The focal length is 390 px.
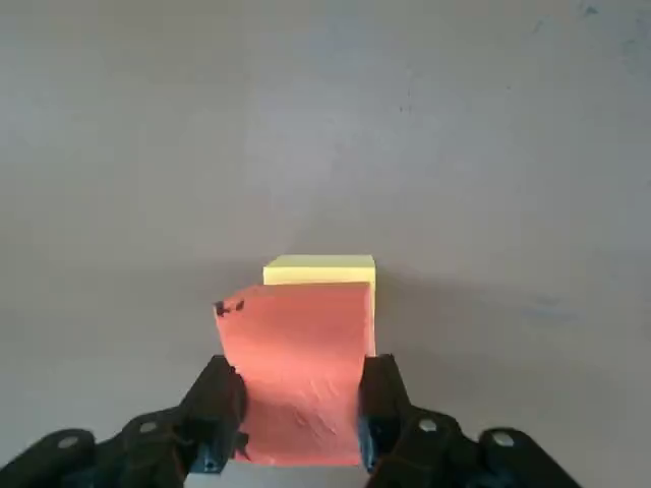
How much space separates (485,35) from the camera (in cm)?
24.8

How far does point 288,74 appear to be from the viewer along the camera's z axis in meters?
0.257

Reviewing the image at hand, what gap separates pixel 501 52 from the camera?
24.8 cm

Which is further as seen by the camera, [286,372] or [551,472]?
[286,372]

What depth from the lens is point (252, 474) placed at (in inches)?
11.41

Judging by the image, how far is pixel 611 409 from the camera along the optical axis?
268 mm

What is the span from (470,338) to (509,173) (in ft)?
0.372

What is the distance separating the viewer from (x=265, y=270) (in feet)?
0.695

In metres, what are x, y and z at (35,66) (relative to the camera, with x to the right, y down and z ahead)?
(-0.201, -0.124, 0.267)

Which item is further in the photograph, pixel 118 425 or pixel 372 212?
pixel 118 425

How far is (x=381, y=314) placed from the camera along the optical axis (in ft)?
0.888

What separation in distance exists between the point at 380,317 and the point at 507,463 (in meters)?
0.186

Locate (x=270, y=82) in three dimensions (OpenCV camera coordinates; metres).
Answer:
(-0.039, -0.109, 0.259)

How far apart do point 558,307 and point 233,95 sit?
0.261 metres

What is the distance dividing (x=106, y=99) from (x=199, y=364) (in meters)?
0.196

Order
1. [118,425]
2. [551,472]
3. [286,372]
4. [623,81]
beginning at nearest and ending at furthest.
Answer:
1. [551,472]
2. [286,372]
3. [623,81]
4. [118,425]

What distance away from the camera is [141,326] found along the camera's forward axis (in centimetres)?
28.2

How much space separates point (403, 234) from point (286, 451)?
171mm

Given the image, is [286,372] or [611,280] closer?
[286,372]

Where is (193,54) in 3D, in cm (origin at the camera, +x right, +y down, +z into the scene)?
(-9.0, -12.9, 26.0)

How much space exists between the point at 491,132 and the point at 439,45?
0.065 m

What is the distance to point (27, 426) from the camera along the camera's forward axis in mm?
296

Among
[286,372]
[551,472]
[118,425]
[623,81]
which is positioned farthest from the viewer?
[118,425]
